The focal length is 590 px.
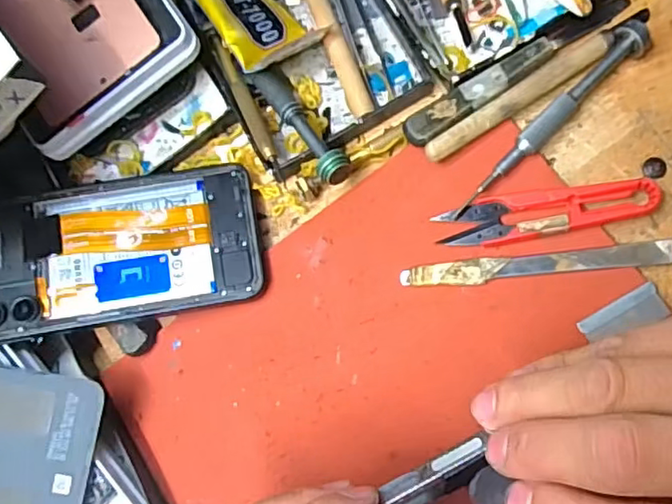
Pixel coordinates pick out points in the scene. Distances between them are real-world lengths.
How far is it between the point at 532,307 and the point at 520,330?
1.2cm

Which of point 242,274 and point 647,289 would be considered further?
point 242,274

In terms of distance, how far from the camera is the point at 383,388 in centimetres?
28.9

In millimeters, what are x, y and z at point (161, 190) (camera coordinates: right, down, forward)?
(-93, -32, 329)

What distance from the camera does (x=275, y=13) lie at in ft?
1.129

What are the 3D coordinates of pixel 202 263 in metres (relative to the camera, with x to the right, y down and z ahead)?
(-0.069, 0.007, 0.315)

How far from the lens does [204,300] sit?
308 mm

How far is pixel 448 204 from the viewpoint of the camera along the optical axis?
0.991 feet

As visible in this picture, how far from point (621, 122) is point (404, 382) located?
0.557 ft

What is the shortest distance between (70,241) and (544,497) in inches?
10.29

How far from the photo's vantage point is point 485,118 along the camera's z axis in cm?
30.0

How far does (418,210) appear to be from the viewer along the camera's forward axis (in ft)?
0.999

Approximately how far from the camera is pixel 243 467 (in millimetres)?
295

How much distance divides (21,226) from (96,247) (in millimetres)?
42

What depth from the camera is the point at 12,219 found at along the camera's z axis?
32.5 centimetres

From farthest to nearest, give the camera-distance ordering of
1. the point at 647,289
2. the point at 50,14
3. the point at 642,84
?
the point at 50,14 → the point at 642,84 → the point at 647,289

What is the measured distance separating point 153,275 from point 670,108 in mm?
273

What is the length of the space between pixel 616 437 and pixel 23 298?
28.3cm

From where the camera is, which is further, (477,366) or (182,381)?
(182,381)

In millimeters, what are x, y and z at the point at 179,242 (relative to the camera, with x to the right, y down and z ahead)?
(-81, -4, 318)

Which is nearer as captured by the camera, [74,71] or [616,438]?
[616,438]

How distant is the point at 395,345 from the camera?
0.292 metres

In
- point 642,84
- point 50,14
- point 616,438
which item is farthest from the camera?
point 50,14
